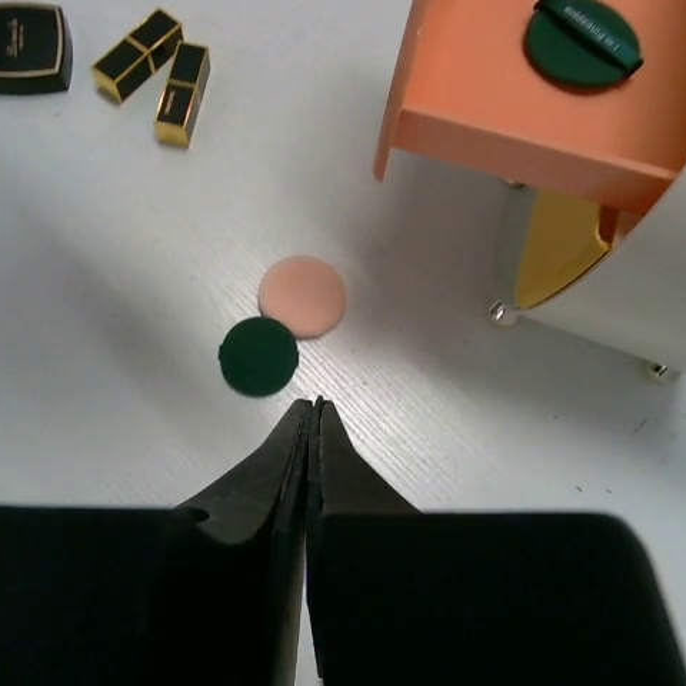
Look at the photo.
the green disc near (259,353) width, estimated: 5.0 cm
